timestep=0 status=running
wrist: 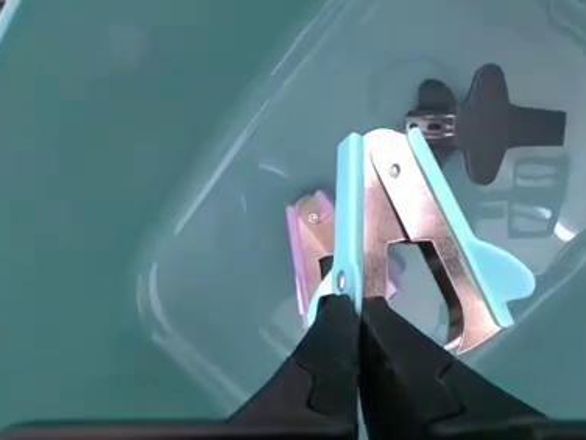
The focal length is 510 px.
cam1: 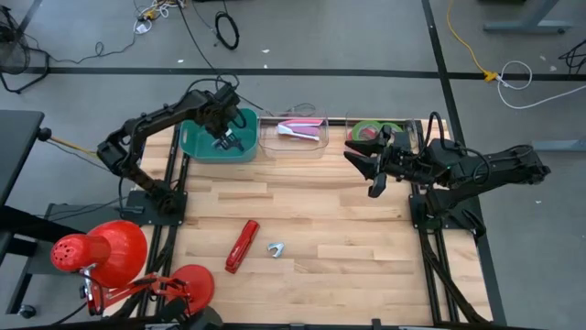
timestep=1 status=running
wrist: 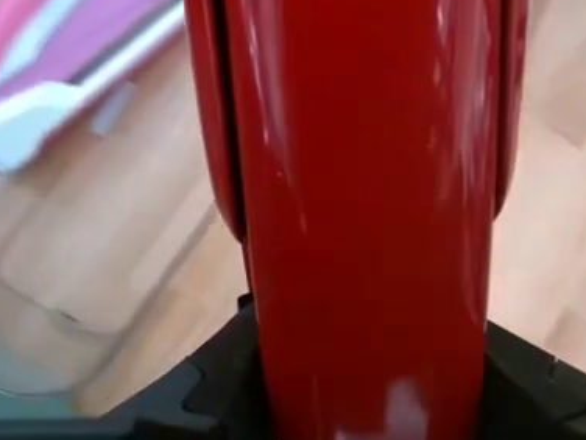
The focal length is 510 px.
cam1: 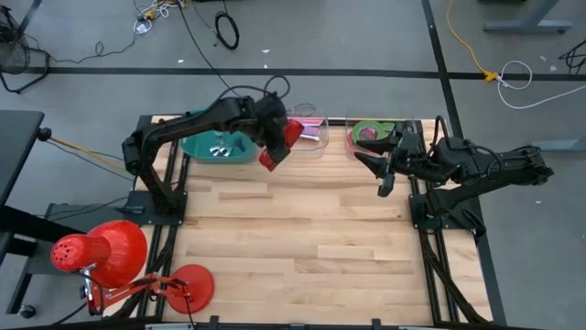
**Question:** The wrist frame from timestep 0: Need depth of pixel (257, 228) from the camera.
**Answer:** Approx. 23.0 cm

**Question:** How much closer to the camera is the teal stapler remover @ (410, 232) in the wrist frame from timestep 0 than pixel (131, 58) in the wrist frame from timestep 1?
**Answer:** 17.2 cm

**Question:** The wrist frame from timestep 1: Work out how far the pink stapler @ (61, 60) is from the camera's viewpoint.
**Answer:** Approx. 27.4 cm

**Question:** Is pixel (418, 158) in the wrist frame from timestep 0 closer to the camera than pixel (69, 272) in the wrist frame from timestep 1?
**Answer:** Yes

